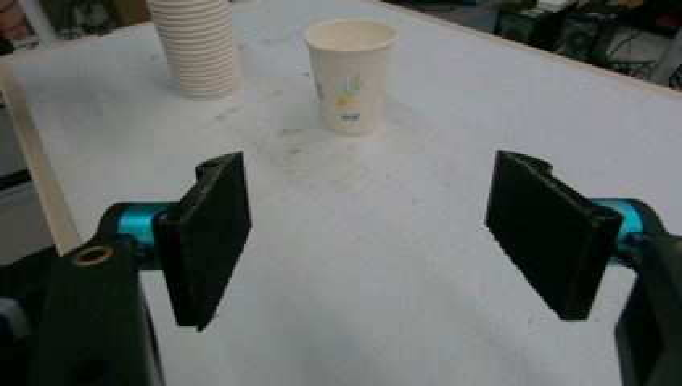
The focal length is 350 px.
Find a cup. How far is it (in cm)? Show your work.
Pixel: (365, 37)
Edges: (314, 77), (386, 77)
Apparent span = 386 − 314 = 72 px
True span ≈ 5.9 cm
Depth = focal length × true span / apparent span = 350 × 5.9 / 72 = 28.7 cm
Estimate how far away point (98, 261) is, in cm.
6.6
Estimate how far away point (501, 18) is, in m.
1.556
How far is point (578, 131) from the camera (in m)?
0.315
